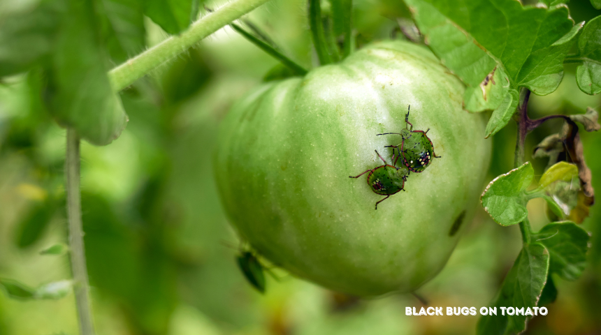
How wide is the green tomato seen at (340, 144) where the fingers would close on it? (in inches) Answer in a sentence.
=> The width of the green tomato seen at (340, 144) is 2.9 inches.
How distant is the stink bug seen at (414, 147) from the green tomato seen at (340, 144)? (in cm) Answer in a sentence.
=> The segment joining the green tomato seen at (340, 144) and the stink bug seen at (414, 147) has a length of 1.8 centimetres.
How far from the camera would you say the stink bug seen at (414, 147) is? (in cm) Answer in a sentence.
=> The depth of the stink bug seen at (414, 147) is 15.0 centimetres.
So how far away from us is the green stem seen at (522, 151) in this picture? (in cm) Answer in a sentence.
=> From the viewpoint of this photo, the green stem seen at (522, 151) is 15.4 centimetres away.
